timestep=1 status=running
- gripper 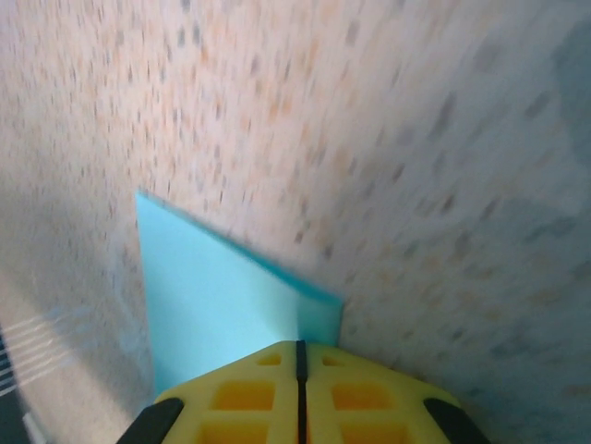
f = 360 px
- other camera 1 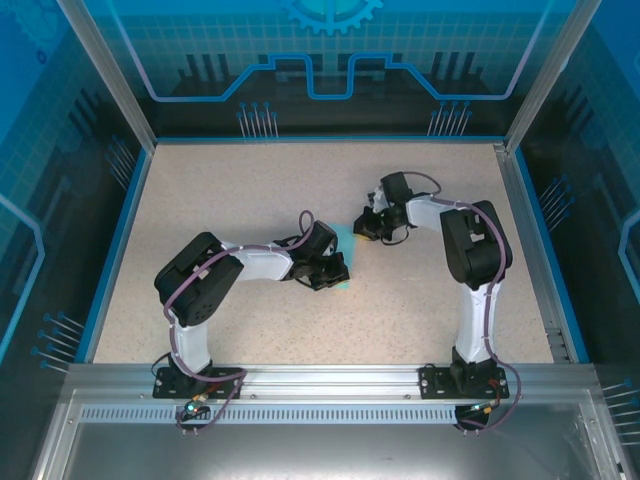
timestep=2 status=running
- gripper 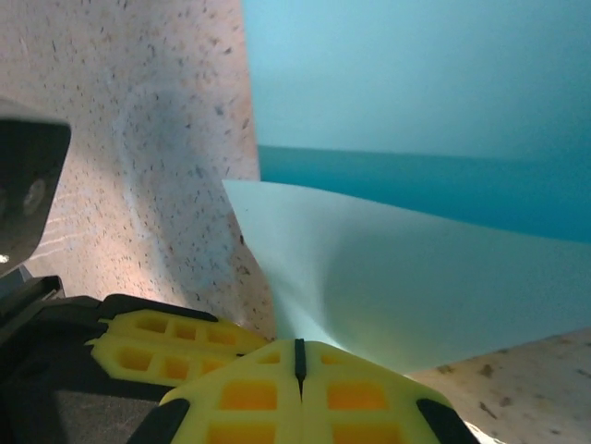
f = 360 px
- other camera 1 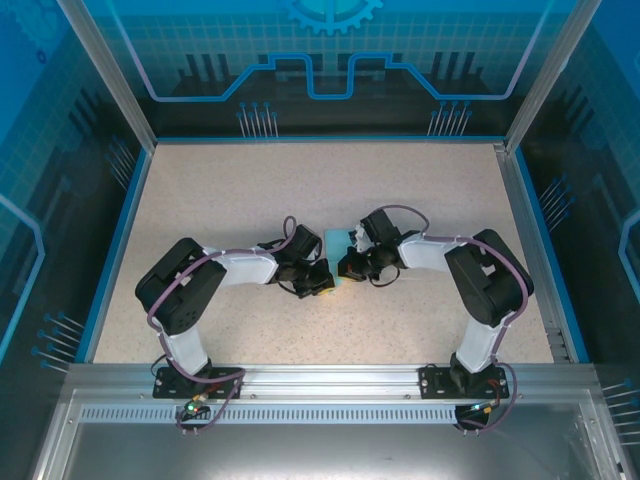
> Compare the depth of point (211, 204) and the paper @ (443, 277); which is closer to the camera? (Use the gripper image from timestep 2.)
the paper @ (443, 277)
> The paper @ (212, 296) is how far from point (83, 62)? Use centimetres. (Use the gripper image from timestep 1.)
10.3 centimeters
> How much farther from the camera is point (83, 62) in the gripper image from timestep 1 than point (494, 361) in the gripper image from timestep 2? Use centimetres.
6.3 centimeters
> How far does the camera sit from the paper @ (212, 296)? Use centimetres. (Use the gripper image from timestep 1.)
11.8 centimeters
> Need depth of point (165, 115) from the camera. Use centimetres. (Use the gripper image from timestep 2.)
13.4 centimeters
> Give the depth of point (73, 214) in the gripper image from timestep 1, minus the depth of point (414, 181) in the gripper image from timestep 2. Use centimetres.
11.7 centimeters
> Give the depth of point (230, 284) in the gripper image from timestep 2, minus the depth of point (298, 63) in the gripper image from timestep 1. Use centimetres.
6.4 centimeters
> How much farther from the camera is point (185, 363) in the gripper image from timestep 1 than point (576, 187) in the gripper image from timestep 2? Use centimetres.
9.1 centimeters
